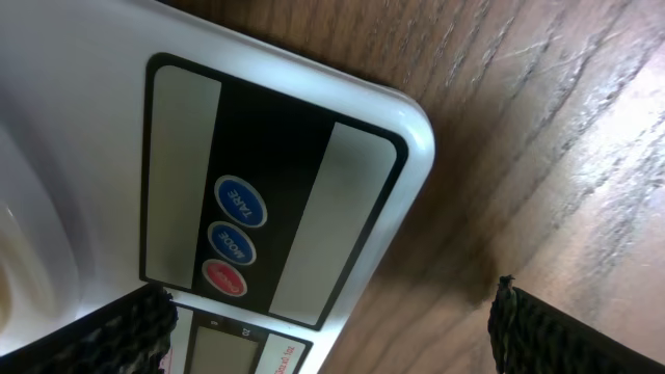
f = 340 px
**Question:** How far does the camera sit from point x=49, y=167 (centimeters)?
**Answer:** 8.1 cm from the camera.

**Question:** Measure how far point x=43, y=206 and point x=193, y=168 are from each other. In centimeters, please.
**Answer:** It comes to 4.0 cm.

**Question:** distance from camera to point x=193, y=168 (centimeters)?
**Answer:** Point x=193, y=168 sits about 7.7 cm away.

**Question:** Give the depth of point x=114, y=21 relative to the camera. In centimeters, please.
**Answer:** 6.4 cm, roughly.

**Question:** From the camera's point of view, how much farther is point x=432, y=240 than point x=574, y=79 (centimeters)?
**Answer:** Point x=432, y=240 is 2.6 cm farther back.

